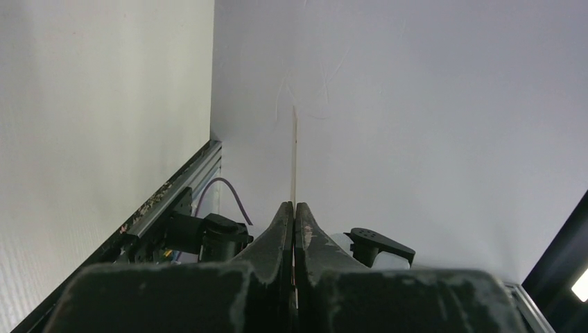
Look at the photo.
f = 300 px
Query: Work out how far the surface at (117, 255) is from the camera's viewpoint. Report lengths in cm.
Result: about 39 centimetres
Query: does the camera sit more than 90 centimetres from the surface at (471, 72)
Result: nope
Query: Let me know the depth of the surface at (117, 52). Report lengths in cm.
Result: about 32 centimetres
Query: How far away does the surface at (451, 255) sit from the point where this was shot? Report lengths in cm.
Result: about 84 centimetres
